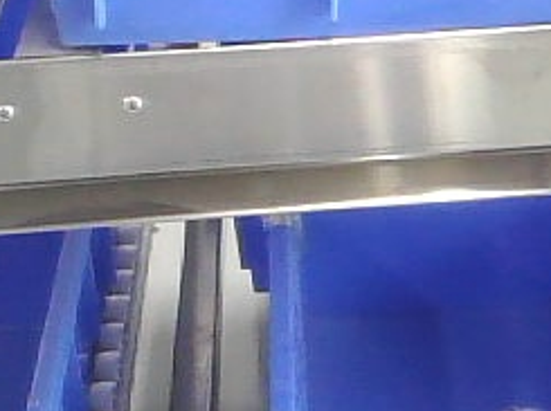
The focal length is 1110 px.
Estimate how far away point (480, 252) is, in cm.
105.9
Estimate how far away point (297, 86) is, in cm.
50.5
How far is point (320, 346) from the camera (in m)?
1.065
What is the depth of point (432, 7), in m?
0.493
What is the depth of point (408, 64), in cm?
50.6
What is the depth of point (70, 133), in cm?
50.5
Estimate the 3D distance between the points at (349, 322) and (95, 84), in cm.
65.6
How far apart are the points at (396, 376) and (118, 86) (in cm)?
62.0
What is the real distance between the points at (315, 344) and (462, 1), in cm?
65.5
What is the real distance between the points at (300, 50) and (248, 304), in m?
1.122
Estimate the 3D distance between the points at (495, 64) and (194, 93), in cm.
13.8
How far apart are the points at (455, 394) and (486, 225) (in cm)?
15.6
